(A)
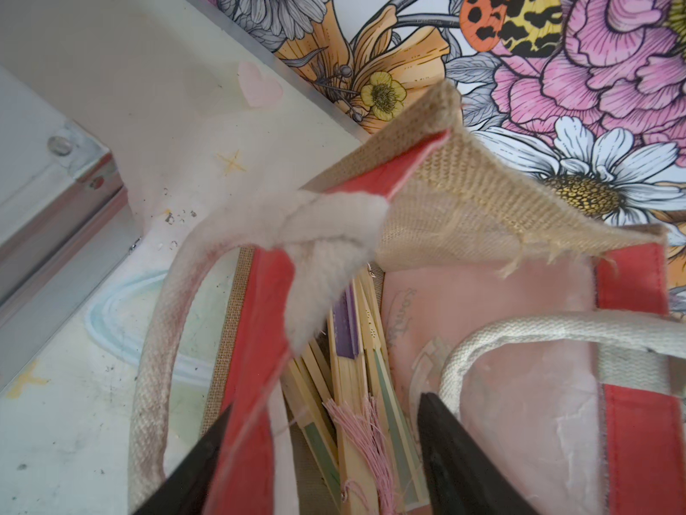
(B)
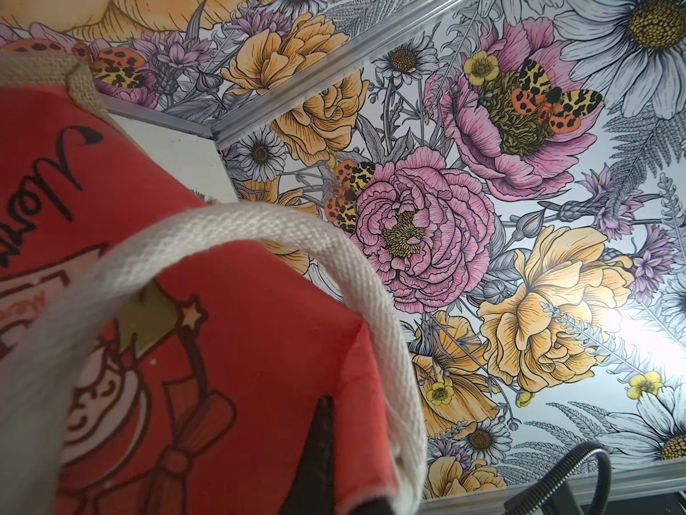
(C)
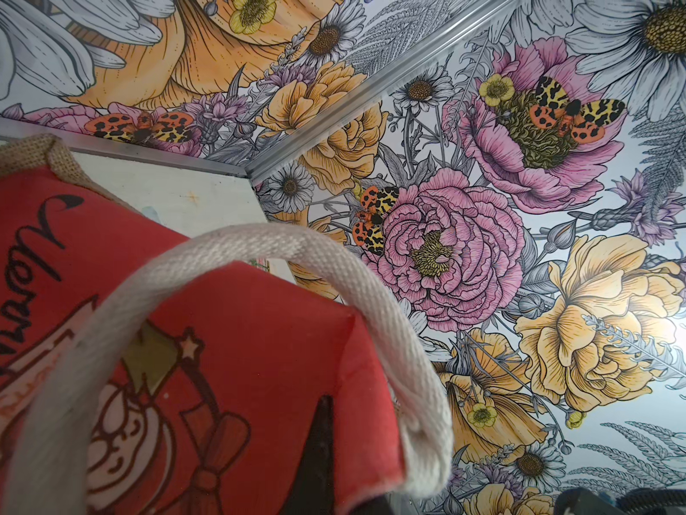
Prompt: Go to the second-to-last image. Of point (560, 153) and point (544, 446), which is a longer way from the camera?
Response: point (544, 446)

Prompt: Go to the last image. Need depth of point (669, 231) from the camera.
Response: 22 inches

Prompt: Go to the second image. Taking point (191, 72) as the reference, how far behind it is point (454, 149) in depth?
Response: 6 inches

